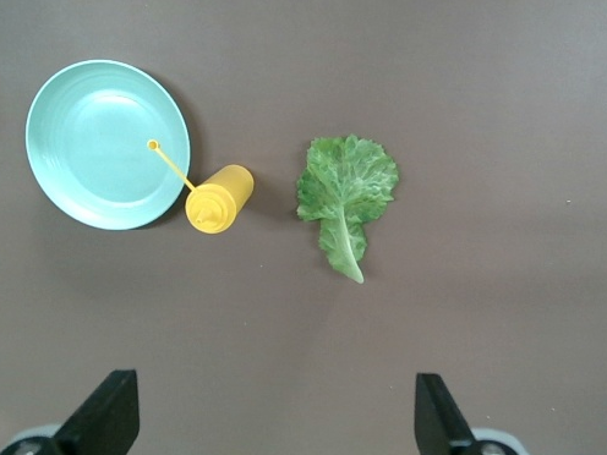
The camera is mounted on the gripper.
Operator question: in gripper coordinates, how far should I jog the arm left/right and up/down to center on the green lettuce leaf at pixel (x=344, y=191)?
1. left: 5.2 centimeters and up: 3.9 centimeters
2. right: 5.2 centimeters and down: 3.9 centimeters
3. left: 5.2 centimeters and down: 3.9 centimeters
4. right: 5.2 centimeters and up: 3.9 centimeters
4. right: 5.2 centimeters and up: 3.9 centimeters
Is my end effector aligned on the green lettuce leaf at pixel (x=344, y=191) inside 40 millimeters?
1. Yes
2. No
2. No
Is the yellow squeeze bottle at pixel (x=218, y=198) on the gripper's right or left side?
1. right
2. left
2. left
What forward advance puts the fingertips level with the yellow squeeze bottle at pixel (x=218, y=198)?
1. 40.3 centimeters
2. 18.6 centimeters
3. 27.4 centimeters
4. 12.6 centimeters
3. 27.4 centimeters
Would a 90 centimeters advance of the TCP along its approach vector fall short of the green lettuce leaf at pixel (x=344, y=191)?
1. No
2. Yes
1. No
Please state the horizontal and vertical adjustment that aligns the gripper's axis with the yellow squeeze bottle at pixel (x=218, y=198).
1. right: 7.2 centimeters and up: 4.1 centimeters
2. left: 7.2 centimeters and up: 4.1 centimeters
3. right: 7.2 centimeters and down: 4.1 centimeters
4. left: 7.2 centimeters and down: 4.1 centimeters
2. left: 7.2 centimeters and up: 4.1 centimeters
